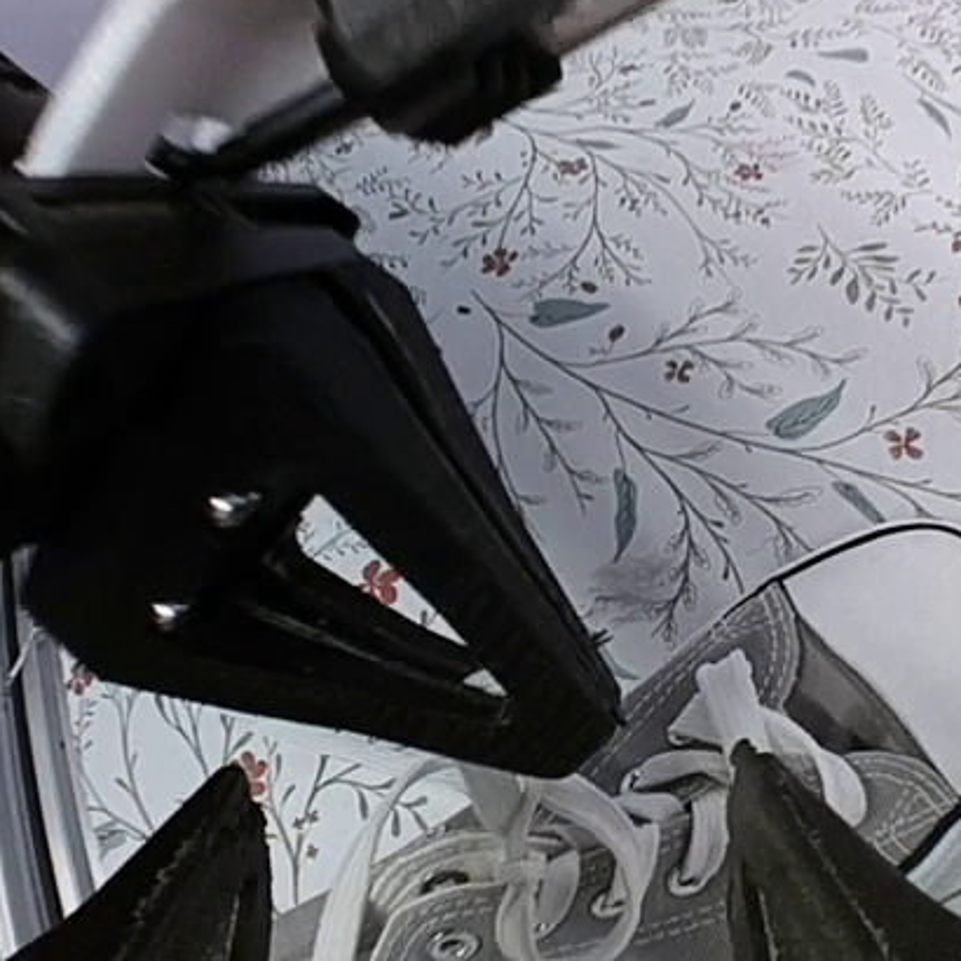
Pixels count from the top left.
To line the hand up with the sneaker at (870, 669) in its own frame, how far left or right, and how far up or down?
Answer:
Right: 85 mm and down: 36 mm
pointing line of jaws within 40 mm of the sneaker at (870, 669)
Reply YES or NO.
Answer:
NO
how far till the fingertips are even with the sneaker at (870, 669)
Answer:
Approx. 54 mm
